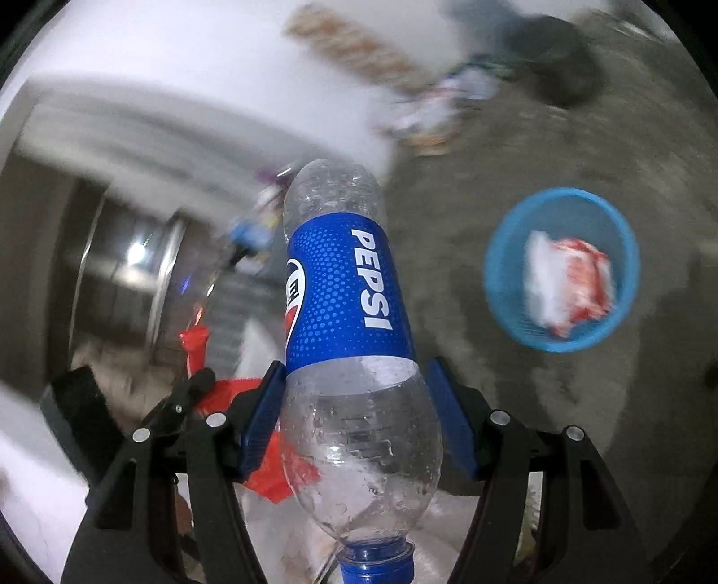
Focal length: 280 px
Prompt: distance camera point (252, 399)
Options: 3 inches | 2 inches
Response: 3 inches

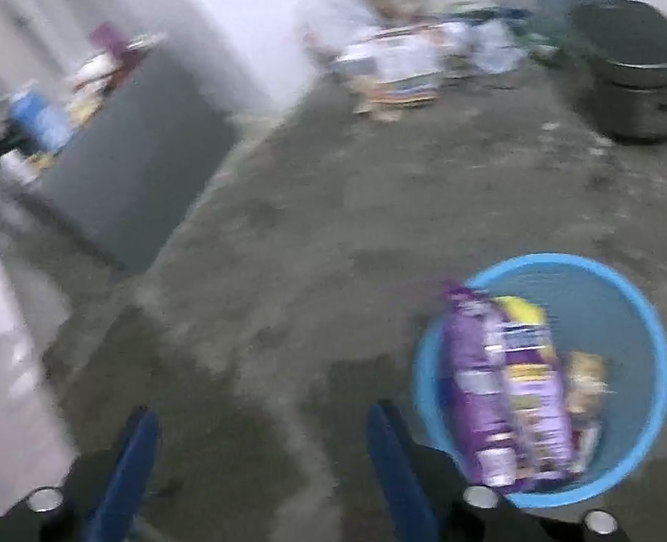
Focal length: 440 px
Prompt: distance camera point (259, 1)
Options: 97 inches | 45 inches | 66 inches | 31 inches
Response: 45 inches

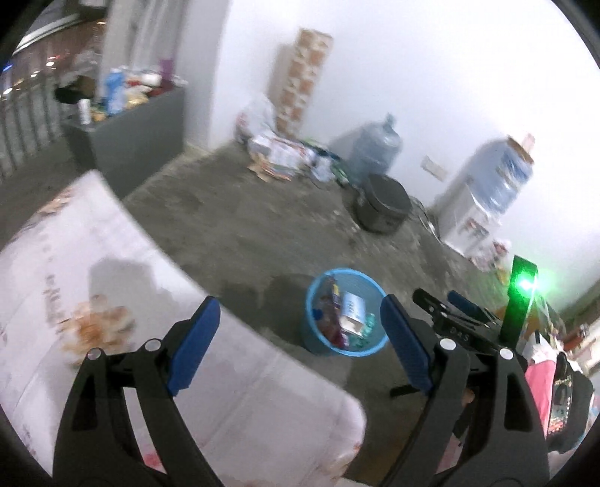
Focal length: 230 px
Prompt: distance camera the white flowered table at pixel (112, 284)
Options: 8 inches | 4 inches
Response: 8 inches

